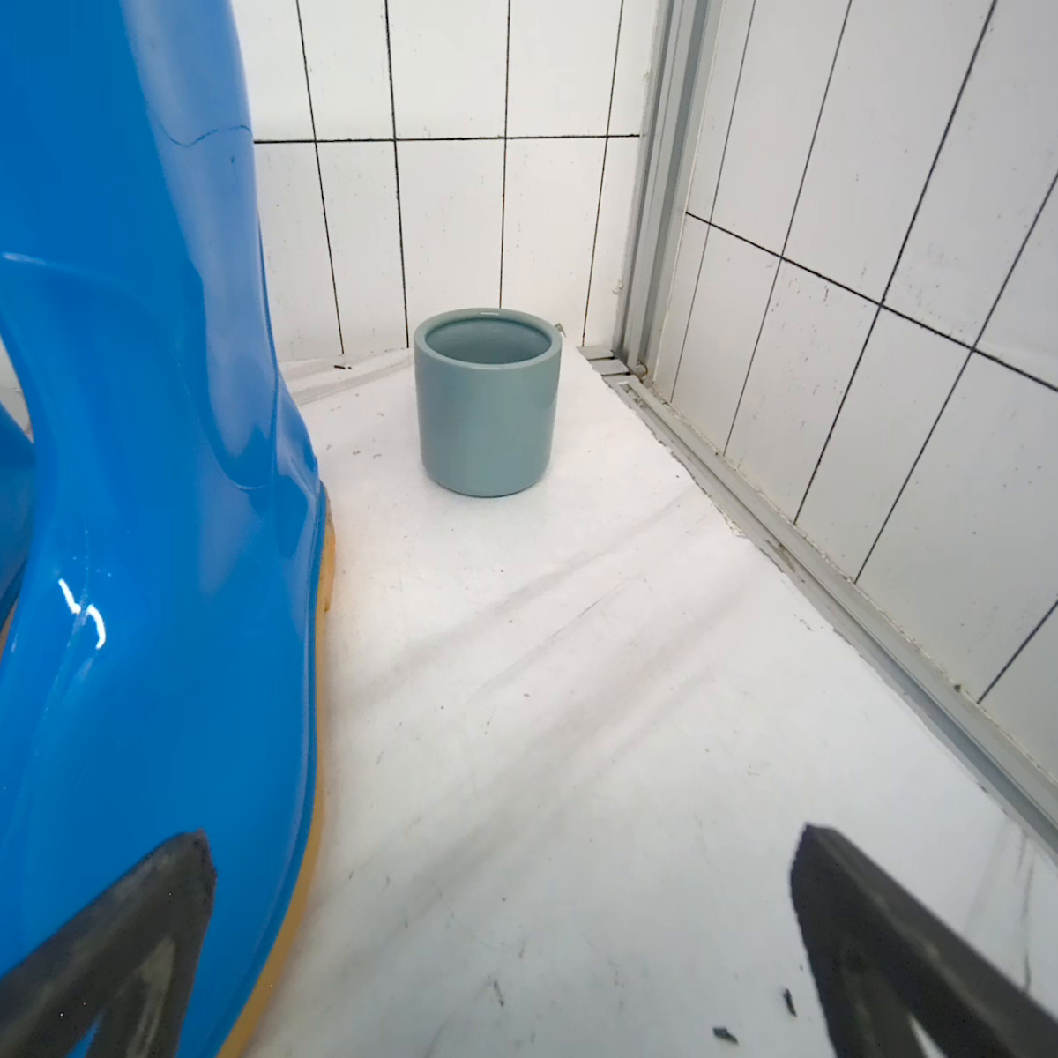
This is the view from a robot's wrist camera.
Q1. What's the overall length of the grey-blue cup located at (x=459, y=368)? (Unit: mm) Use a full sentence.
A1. Judging from the image, the grey-blue cup located at (x=459, y=368) is about 100 mm long.

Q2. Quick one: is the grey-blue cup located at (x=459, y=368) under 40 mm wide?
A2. Nope.

